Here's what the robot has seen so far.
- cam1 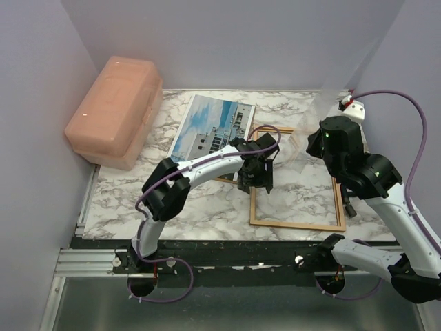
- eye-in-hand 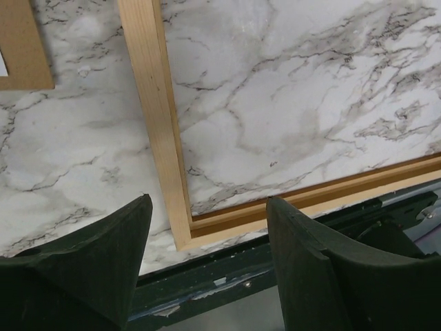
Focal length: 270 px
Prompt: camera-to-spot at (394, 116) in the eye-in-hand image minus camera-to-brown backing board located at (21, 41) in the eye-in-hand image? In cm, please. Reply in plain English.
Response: Around 12 cm deeper.

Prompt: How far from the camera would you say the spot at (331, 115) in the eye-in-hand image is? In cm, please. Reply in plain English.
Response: Depth: 22 cm.

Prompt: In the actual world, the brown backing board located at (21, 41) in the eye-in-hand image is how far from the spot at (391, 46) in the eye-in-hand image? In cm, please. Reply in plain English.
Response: Looks like 23 cm.

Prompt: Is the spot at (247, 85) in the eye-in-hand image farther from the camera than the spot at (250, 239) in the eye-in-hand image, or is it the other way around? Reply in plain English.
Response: The spot at (250, 239) in the eye-in-hand image, I'd say.

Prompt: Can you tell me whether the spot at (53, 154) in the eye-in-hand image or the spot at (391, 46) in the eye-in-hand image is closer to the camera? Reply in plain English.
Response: The spot at (53, 154) in the eye-in-hand image is closest.

